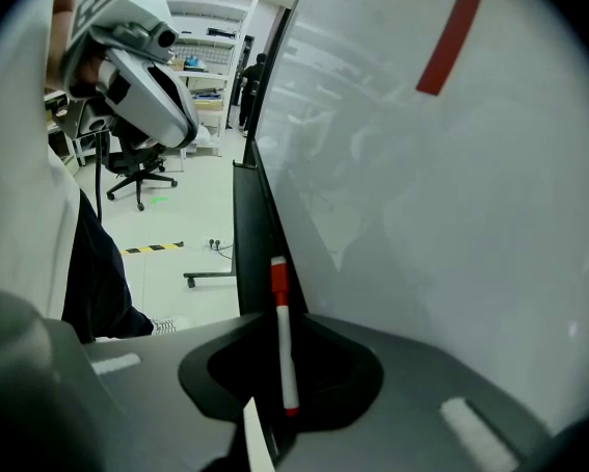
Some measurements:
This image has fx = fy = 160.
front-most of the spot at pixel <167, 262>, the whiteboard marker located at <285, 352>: The whiteboard marker located at <285, 352>
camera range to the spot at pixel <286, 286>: 5 inches
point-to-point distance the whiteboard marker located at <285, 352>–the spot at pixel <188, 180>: 61 inches
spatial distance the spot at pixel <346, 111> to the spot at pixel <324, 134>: 1 inch
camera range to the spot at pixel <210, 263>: 33 inches
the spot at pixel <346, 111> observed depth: 3 inches
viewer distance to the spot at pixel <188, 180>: 47 inches
